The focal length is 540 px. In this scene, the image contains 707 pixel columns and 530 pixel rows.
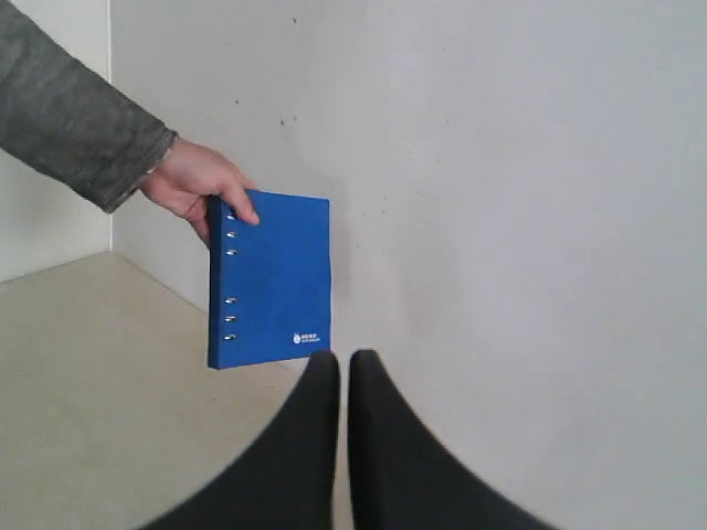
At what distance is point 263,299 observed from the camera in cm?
56.2

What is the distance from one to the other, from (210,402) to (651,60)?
0.730 metres

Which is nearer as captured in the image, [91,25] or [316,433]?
[316,433]

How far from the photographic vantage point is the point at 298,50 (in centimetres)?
75.5

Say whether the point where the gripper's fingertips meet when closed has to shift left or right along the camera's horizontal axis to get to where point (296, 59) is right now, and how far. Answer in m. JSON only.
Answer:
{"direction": "left", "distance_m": 0.076}

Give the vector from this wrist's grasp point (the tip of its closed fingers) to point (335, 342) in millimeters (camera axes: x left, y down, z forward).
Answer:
(26, 130, 758)

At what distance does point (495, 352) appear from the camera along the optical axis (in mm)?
704

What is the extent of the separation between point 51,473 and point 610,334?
696mm

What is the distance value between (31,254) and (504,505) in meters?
1.168

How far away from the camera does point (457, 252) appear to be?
0.694 metres

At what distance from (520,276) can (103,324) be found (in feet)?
2.386

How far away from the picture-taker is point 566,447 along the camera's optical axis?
2.242ft

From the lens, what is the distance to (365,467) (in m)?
0.075

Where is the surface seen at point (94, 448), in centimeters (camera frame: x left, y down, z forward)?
(34.5, 27.6, 73.7)

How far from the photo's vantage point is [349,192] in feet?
2.531

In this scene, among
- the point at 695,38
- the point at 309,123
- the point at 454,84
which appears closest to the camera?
the point at 695,38

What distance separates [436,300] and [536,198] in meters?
0.200

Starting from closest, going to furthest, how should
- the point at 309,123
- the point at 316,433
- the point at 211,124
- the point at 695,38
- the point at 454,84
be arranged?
the point at 316,433 < the point at 695,38 < the point at 454,84 < the point at 309,123 < the point at 211,124

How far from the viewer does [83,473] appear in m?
0.700

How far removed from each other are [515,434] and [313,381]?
69.9 cm

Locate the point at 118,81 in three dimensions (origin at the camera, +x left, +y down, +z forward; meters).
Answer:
(0.439, -0.305, 1.034)

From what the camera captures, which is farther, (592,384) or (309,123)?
(309,123)

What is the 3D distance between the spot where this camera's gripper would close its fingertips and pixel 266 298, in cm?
45.4

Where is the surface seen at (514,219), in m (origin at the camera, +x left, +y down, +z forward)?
(-0.189, -0.028, 0.635)

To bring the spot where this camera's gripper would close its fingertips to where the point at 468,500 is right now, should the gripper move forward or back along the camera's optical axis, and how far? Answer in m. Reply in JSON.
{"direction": "back", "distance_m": 0.056}

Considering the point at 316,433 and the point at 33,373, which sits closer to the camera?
the point at 316,433

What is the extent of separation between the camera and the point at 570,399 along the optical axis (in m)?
0.660
